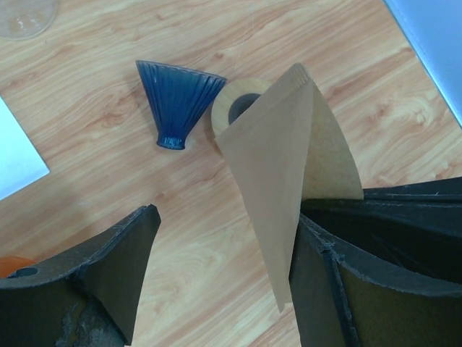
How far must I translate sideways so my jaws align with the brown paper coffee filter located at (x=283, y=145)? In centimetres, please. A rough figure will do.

right: 3 centimetres

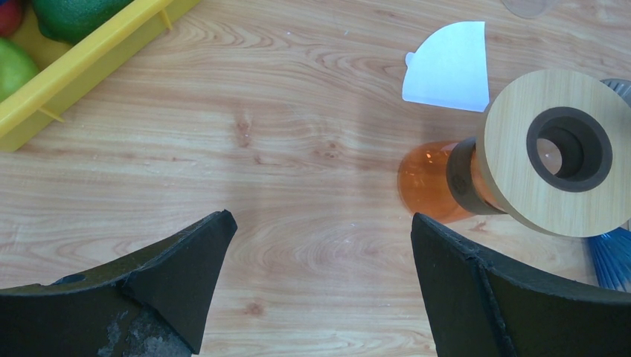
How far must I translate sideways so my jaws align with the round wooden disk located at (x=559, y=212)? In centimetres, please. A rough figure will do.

right: 16 centimetres

